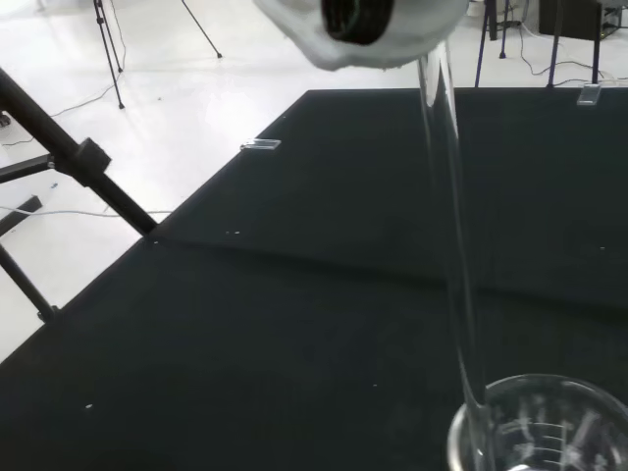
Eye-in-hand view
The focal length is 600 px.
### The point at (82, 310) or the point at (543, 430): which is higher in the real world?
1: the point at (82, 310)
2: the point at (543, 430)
2

